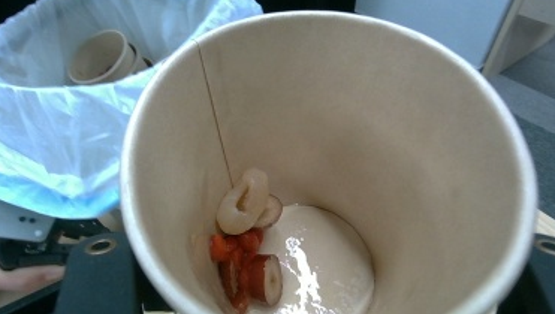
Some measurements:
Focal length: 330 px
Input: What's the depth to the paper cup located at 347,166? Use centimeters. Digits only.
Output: 14.6
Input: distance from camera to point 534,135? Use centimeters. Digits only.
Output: 123.5
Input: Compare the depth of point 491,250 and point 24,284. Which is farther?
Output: point 24,284
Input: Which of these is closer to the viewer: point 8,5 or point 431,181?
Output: point 431,181
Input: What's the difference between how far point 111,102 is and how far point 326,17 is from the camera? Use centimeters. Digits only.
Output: 11.6
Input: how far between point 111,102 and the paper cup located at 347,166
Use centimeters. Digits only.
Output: 15.9
